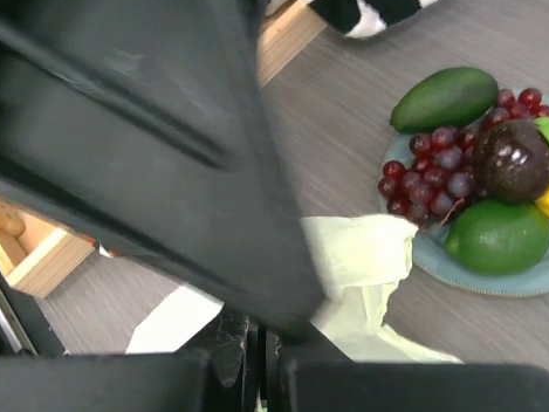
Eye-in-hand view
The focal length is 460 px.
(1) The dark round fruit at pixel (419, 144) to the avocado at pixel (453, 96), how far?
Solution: 2.2 in
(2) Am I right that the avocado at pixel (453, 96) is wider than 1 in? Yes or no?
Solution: Yes
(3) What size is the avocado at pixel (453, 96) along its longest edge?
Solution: 3.6 in
